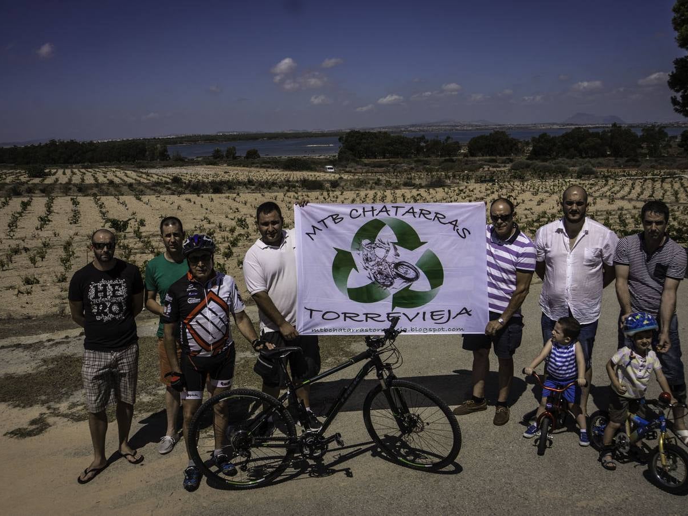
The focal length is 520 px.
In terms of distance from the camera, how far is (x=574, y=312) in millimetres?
4786

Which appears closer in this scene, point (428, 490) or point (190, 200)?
point (428, 490)

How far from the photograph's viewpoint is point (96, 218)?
92.2 ft

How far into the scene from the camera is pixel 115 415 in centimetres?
552

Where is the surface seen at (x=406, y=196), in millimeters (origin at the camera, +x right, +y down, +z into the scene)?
(4712, -4646, 39415)

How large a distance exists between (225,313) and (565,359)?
293 centimetres

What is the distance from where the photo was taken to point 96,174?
249 feet

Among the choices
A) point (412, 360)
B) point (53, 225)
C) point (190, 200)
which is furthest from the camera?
point (190, 200)

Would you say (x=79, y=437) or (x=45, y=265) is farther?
(x=45, y=265)

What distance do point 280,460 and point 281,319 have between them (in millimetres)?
1154

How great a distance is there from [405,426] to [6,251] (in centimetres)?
1918

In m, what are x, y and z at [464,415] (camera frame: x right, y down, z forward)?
(1.20, 1.58, 5.26)

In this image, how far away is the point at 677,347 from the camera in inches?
185

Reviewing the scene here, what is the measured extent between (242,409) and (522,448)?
2492 mm

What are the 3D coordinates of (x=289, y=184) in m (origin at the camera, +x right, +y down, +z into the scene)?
(-5.14, -6.84, 48.63)

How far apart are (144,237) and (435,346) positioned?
56.9 feet

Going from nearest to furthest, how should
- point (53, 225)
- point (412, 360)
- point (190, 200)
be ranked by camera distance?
point (412, 360) → point (53, 225) → point (190, 200)

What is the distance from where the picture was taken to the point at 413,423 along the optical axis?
431 centimetres

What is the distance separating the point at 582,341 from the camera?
15.8 feet

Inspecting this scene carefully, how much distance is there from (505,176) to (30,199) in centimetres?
4676

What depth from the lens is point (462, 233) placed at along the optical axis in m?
5.12

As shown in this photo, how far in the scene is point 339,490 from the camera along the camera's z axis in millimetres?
4079

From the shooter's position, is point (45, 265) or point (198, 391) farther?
point (45, 265)
